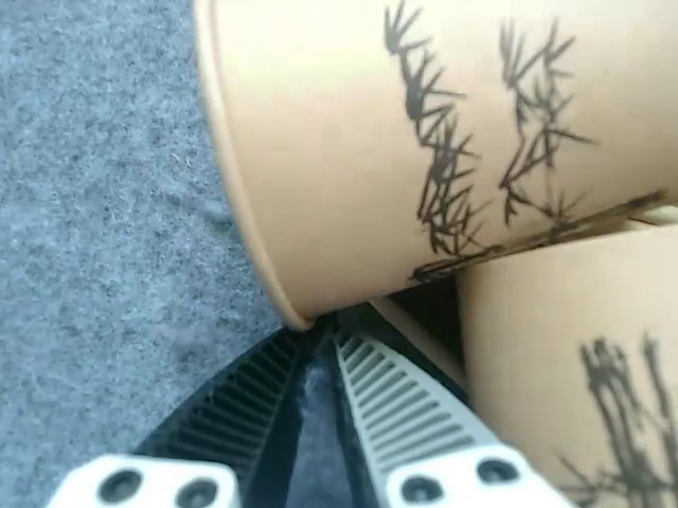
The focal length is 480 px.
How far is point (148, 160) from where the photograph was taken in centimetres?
14.6

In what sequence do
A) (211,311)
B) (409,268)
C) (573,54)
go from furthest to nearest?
1. (211,311)
2. (409,268)
3. (573,54)

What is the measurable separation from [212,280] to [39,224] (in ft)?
0.191

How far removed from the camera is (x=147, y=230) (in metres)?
0.144

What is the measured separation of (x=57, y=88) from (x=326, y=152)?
0.396 ft

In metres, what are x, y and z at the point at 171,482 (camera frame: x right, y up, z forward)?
(-0.025, -0.035, 0.073)

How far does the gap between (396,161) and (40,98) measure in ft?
0.436

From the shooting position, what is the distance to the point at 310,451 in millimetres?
132

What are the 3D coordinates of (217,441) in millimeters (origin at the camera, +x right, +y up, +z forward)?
(-22, -35, 88)

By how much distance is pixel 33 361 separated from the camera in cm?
14.5

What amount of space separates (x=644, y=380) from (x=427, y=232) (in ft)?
0.137

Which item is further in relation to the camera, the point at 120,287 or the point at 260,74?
the point at 120,287

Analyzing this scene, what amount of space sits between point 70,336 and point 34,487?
0.046 meters

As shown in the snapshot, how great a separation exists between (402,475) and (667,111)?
73 millimetres

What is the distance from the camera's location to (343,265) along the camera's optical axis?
92 millimetres

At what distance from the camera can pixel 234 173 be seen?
79mm

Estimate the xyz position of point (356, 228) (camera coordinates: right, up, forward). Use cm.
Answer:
(0.3, 0.4, 8.4)

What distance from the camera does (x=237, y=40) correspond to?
0.249 feet

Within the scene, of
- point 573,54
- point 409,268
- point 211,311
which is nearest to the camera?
point 573,54

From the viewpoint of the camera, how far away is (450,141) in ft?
0.245

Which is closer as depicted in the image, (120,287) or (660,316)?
(660,316)

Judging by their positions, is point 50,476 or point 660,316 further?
point 50,476

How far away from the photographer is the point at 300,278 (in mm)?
90
